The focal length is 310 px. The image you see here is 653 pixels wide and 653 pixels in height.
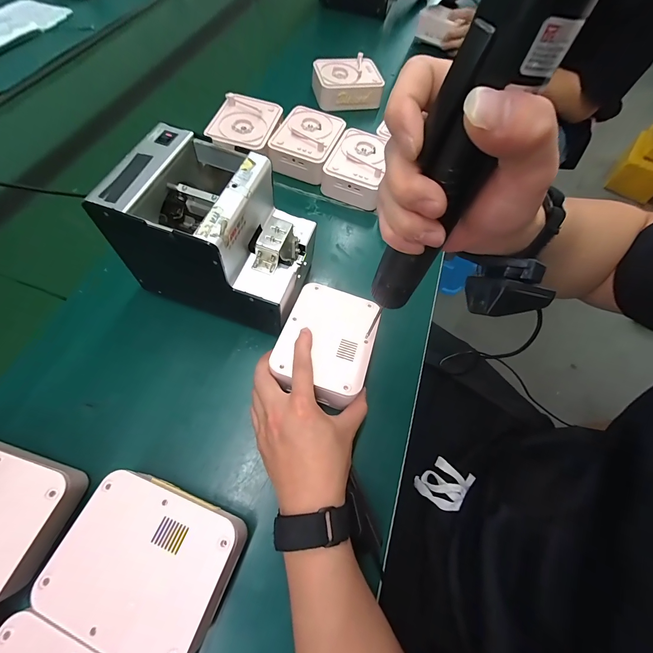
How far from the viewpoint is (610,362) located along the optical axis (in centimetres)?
119.8

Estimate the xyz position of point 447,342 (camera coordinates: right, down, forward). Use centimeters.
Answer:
(20.9, 2.8, 53.6)

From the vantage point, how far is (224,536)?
24.1 cm

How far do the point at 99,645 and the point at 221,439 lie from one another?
15.9 centimetres

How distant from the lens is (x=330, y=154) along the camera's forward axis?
479 mm

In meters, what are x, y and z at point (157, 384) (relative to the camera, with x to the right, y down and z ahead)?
(-0.190, 0.065, 0.345)

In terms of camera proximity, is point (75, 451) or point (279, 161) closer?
point (75, 451)

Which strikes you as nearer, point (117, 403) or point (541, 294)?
point (541, 294)

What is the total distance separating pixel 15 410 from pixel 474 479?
537 millimetres

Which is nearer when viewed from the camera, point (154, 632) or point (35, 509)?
point (154, 632)

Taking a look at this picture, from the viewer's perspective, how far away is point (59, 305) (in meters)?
0.39

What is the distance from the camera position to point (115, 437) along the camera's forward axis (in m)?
0.32

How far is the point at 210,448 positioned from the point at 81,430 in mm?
132

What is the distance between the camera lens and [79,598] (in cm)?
22.4

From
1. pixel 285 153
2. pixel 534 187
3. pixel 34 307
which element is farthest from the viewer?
pixel 285 153

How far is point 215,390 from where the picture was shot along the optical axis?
35.2 cm

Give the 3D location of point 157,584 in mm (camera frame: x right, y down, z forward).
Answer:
(-124, 189, 226)

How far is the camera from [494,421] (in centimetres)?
44.3

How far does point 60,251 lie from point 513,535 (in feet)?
2.01

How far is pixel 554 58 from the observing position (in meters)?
0.12

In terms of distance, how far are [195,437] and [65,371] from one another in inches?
6.57

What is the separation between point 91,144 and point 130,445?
50.8 centimetres

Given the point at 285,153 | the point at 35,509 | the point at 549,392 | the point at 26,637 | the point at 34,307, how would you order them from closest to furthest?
1. the point at 26,637
2. the point at 35,509
3. the point at 34,307
4. the point at 285,153
5. the point at 549,392
